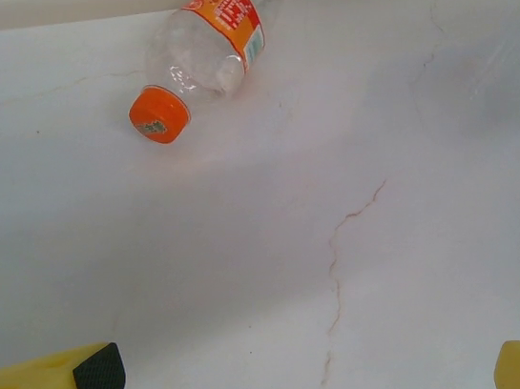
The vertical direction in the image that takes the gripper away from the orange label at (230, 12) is down.
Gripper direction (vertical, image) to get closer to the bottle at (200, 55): up.
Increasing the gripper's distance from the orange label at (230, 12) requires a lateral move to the right.
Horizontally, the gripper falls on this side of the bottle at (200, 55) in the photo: right
